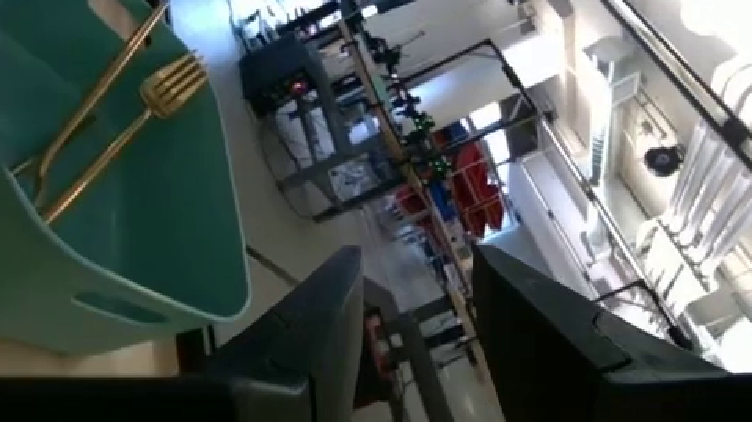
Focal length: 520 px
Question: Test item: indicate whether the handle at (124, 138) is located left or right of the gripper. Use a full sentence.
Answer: In the photo, the handle at (124, 138) is found to the left of the gripper.

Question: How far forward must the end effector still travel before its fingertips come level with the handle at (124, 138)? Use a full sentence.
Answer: Counting only the direction the gripper points, the handle at (124, 138) is ahead of the jaw tips by 7.5 in.

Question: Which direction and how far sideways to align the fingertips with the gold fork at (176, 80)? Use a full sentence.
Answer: The lateral shift required before the jaws line up with the gold fork at (176, 80) is 5.8 in left.

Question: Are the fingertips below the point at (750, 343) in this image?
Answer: No.

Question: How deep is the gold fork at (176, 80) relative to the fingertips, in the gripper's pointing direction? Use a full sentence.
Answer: The fingertips would come level with the gold fork at (176, 80) after a forward move of 9.8 in.

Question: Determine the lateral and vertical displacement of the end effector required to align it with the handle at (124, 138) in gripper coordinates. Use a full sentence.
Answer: Aligning the claw with the handle at (124, 138) in gripper coordinates takes 6.3 in left and 0.9 in down.

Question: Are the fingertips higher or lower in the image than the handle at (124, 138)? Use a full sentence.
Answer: In the image, the fingertips appear lower than the handle at (124, 138).

